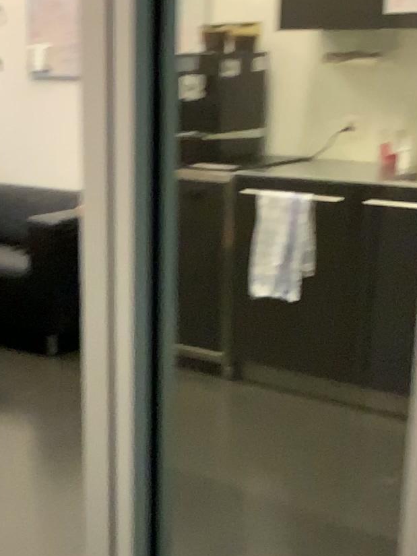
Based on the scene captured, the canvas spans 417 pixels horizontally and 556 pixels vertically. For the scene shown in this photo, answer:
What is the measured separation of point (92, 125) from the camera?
1377 millimetres

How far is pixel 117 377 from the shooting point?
1.46 m

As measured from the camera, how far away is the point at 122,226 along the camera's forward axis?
1397 millimetres

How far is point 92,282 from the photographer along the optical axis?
58.1 inches

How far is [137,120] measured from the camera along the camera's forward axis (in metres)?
1.37

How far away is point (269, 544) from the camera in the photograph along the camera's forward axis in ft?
10.2

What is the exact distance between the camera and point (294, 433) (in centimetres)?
399

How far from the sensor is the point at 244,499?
3.41 meters
